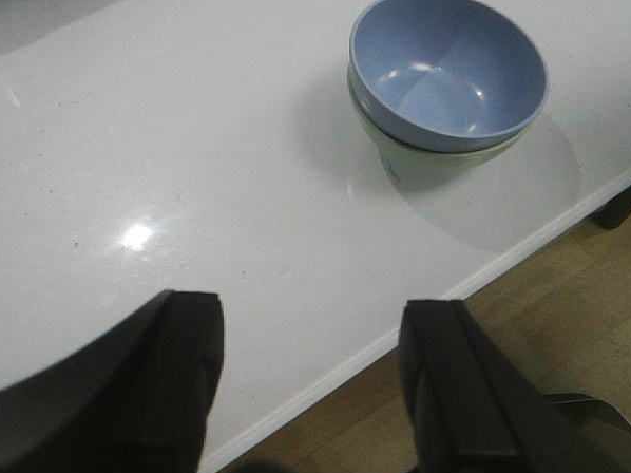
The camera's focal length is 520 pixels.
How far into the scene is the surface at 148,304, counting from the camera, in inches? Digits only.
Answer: 4.1
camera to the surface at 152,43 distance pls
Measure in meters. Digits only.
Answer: 0.446
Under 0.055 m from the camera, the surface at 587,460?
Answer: No
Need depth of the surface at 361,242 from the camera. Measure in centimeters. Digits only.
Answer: 36.1
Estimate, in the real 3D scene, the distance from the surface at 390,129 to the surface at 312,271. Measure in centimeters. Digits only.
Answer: 10.8
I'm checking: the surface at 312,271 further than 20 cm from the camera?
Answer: Yes
